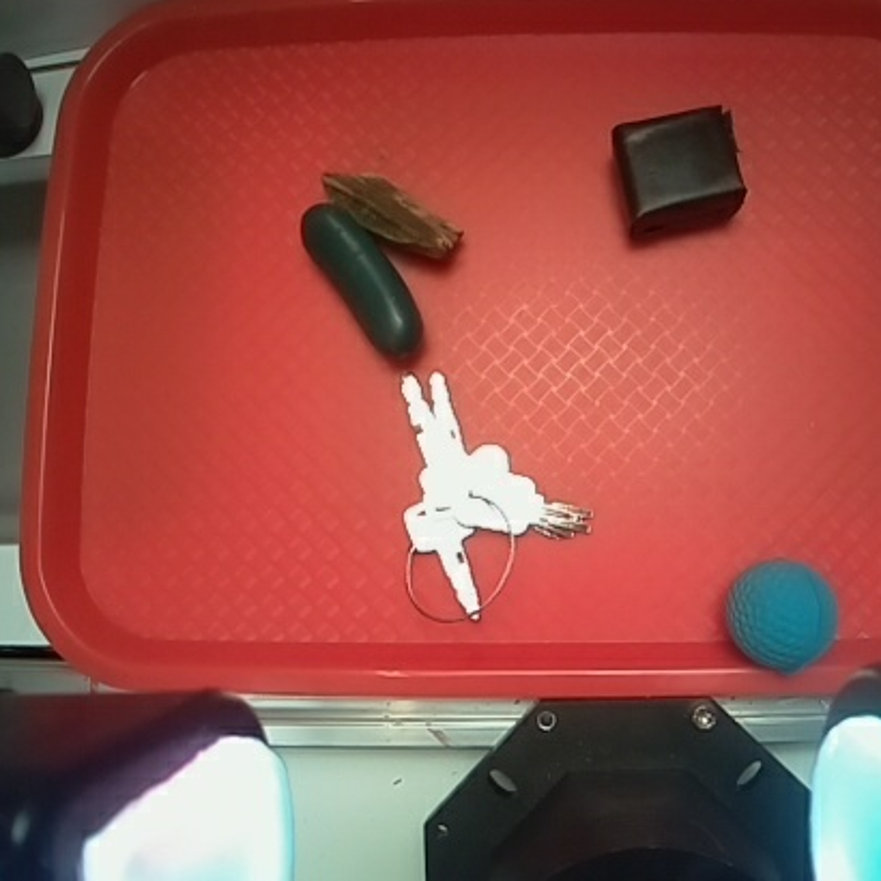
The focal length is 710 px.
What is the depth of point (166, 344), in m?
0.315
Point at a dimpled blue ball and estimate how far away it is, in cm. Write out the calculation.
Position in the image: (781, 607)
Edges: (782, 561), (782, 671)
Size in the image = 671 - 561 = 110 px
Real size ~ 4.1 cm
Depth = focal length * real size / size in the image = 710 * 4.1 / 110 = 26.5 cm
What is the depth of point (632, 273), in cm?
30.3
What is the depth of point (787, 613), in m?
0.264
